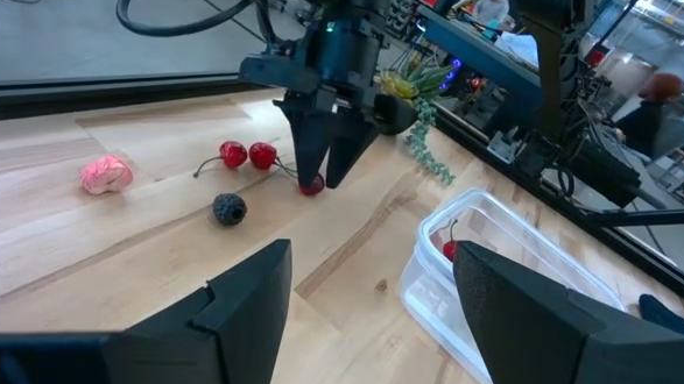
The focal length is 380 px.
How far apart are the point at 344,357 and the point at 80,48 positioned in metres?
2.089

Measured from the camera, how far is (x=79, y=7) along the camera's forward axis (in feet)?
6.647

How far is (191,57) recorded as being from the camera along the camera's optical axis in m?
2.142

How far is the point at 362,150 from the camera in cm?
33.5

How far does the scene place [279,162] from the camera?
38.4 cm

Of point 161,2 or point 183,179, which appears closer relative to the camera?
point 183,179

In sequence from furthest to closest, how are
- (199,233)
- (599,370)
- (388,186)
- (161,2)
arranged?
(161,2)
(388,186)
(199,233)
(599,370)

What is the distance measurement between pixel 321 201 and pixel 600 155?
0.707 metres

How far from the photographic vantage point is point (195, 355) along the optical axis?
51 millimetres

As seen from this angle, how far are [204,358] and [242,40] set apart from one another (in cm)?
289.7

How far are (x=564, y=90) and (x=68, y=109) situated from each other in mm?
614

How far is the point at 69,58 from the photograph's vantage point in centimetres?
164.5

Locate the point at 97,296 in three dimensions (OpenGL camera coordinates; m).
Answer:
(-0.134, -0.057, -0.204)

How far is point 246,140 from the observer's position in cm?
38.9

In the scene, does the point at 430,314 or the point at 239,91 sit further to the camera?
the point at 239,91

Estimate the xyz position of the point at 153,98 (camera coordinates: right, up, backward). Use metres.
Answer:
(-0.184, 0.092, -0.364)

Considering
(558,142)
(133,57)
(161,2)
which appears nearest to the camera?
(558,142)

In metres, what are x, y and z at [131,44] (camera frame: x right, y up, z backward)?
(-1.109, 0.776, -1.957)

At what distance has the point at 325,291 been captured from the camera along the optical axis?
0.927 ft

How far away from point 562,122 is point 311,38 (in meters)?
0.504

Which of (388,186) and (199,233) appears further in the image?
(388,186)

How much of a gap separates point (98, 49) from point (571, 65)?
2.035 metres

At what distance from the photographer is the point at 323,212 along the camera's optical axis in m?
0.356
